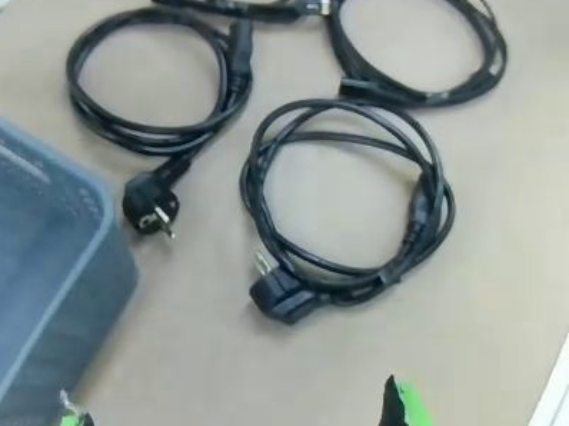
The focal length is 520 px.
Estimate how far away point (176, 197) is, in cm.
38.7
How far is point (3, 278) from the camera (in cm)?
36.7
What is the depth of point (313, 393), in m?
0.36
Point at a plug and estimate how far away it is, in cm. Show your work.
Position in the image: (285, 300)
Edges: (263, 312), (292, 274)
Span in the image = sqrt((292 - 263)**2 + (312 - 274)**2) = 48 px
Actual span ~ 3.1 cm
Depth = focal length * actual span / span in the image = 520 * 3.1 / 48 = 33.6 cm
